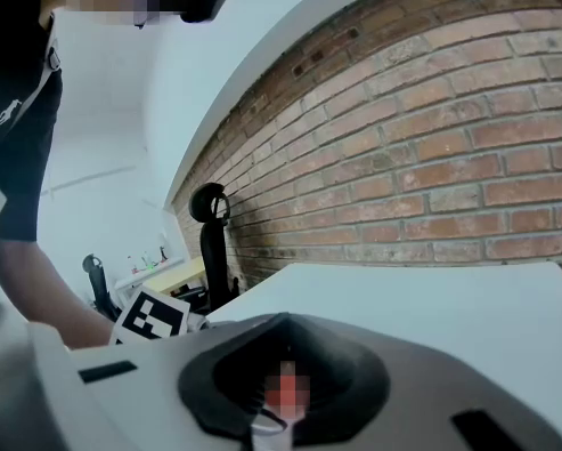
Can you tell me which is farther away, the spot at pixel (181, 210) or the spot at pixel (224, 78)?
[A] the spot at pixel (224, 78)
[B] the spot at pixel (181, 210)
B

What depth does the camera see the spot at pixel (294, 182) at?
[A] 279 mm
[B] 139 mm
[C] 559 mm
C

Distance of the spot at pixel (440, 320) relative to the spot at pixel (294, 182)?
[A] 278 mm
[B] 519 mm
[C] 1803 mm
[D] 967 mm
B

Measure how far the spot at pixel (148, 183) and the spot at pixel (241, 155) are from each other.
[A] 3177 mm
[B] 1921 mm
B

